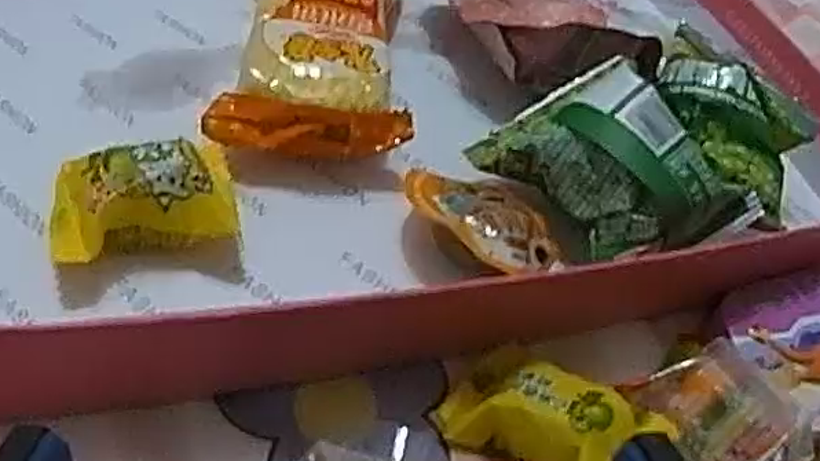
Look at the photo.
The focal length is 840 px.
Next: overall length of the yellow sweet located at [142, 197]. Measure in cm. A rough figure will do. Roughly 4 centimetres.
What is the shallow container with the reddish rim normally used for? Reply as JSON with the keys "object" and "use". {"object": "shallow box", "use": "holding and storing items"}
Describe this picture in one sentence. Several small wrapped snacks or sweets in yellow, orange, green and dark pink packaging lie in a shallow box with a reddish rim and a white printed inside, with more wrapped items on a flower-patterned surface in front of it.
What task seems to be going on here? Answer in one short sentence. Small wrapped snacks seem to be being moved into or out of a box.
